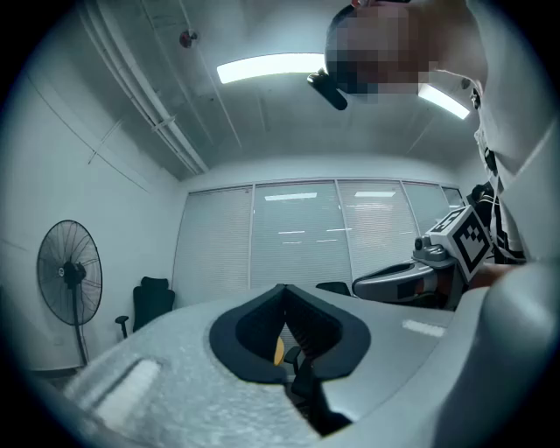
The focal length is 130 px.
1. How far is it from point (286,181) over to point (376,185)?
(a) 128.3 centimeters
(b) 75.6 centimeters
(a) 128.3 centimeters
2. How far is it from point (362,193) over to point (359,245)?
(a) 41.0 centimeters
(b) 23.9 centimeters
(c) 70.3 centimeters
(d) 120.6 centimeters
(c) 70.3 centimeters
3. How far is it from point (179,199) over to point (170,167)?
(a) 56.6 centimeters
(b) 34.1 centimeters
(a) 56.6 centimeters
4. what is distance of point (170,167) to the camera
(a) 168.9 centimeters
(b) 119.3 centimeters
(a) 168.9 centimeters
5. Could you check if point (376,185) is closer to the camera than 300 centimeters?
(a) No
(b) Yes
(b) Yes
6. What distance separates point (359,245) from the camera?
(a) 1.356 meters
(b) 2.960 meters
(a) 1.356 meters
